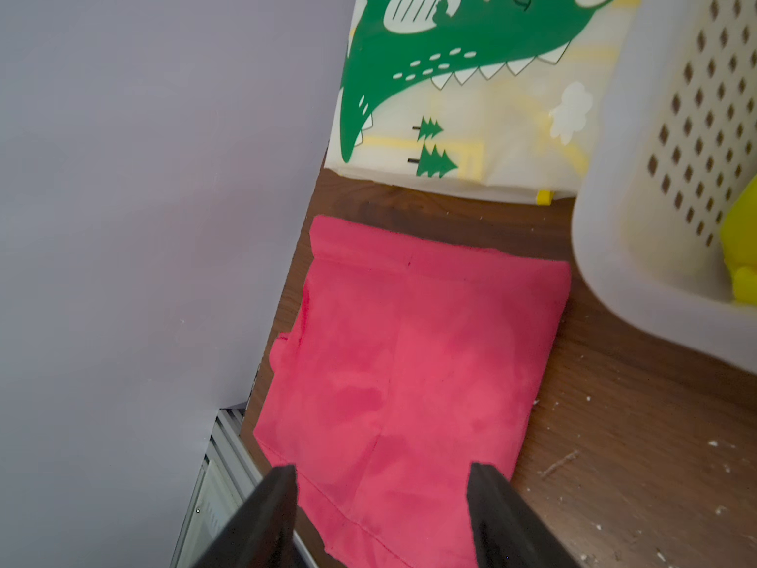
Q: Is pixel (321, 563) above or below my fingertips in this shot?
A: below
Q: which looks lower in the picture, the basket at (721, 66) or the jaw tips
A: the jaw tips
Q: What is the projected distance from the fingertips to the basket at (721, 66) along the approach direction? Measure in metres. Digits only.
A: 0.091
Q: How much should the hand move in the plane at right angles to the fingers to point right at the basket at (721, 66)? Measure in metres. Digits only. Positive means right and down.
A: (0.134, -0.105)
